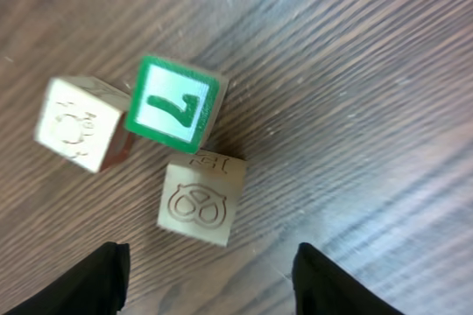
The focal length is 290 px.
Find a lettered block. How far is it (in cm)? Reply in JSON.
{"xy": [81, 131], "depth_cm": 11.3}
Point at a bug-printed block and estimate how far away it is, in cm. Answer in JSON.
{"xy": [204, 178], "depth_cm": 10.9}
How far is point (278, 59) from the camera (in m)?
0.120
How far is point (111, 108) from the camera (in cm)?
10.9
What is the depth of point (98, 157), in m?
0.115
